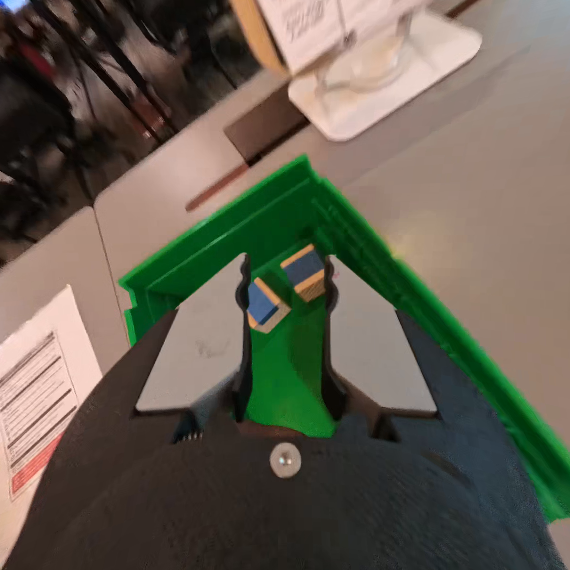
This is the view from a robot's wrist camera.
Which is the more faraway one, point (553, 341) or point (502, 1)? point (502, 1)
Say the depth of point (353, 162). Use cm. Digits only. 32.9
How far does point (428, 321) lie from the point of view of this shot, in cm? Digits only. 17.4
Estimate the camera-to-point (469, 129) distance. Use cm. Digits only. 29.1
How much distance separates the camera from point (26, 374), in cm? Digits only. 39.3
